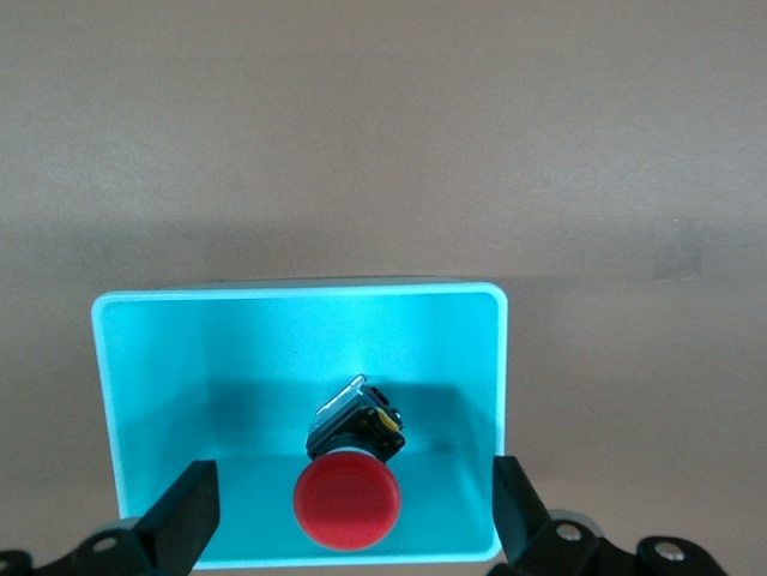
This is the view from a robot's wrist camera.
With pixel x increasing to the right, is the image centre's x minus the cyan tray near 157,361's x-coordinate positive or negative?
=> positive
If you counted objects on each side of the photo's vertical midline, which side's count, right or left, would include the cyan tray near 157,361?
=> left
